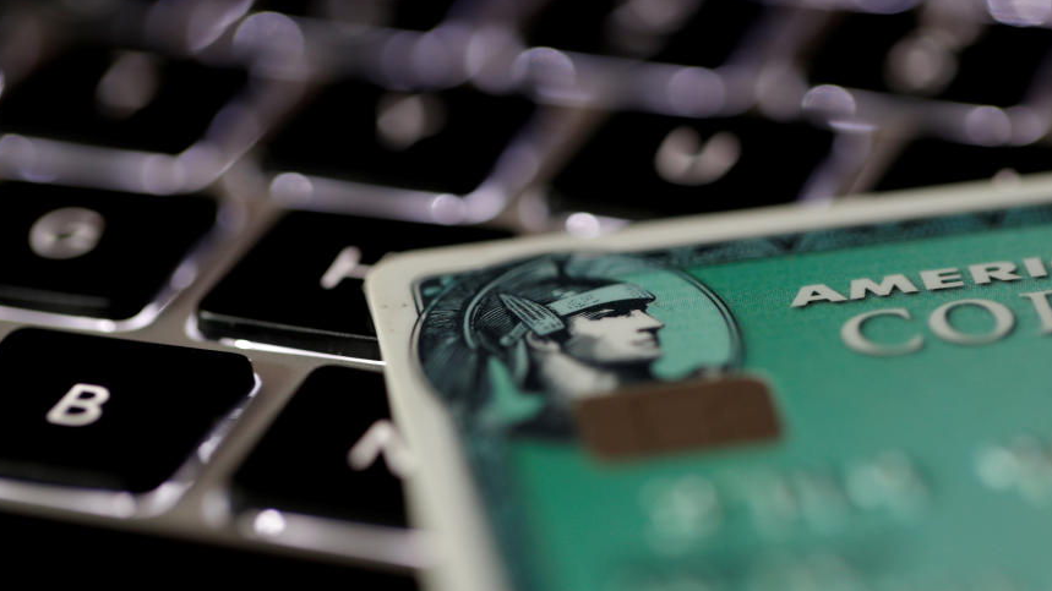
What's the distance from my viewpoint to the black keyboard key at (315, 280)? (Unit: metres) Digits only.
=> 0.104
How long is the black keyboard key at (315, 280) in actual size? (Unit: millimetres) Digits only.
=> 18
